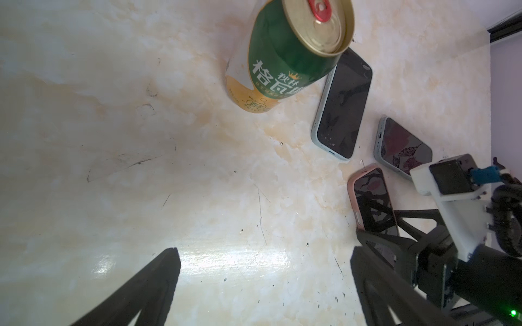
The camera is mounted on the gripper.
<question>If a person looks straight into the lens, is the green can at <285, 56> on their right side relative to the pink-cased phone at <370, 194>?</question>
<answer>yes</answer>
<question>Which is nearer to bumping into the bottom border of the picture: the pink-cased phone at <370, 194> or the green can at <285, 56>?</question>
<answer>the pink-cased phone</answer>
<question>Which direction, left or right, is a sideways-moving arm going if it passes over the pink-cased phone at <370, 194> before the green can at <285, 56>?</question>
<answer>left</answer>
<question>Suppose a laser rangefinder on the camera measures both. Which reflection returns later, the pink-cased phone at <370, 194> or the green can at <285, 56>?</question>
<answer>the pink-cased phone</answer>
